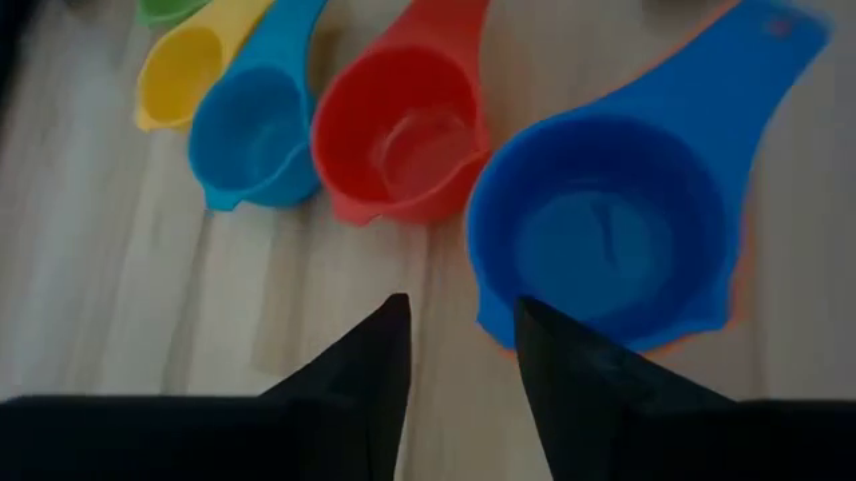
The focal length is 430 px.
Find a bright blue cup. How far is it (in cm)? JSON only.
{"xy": [609, 254], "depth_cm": 17.3}
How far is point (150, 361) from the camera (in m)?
0.256
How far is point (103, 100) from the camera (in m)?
0.317
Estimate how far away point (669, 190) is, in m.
0.156
